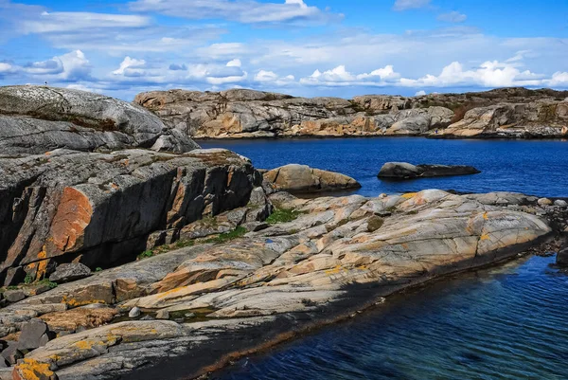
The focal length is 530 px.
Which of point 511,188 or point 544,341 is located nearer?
point 544,341

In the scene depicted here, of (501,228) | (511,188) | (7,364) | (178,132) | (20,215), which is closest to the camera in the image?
(7,364)

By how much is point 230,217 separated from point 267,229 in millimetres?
3160

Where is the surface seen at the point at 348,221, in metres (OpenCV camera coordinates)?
(4.91, 2.36, 39.97)

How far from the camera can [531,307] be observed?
2733 cm

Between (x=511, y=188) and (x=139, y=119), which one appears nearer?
(x=139, y=119)

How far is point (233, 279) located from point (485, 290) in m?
14.3

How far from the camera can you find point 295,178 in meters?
68.6

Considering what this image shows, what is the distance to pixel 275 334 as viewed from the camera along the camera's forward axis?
2397 cm

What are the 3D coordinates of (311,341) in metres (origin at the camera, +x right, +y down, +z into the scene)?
(1.26, 6.82, 23.78)

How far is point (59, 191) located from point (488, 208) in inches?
1195

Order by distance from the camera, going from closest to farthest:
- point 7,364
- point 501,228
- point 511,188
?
point 7,364 < point 501,228 < point 511,188

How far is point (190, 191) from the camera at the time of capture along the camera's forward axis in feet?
121

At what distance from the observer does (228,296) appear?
2691 cm

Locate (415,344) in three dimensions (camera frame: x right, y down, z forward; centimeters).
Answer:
(577, 679, 2322)

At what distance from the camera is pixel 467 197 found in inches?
1859

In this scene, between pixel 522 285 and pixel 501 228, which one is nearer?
pixel 522 285

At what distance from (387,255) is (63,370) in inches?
749

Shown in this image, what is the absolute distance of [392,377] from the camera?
20453 mm

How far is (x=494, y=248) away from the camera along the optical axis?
35.5 m

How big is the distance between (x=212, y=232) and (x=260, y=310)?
12750 millimetres

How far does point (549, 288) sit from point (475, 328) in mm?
7970

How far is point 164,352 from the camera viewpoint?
21.3 m
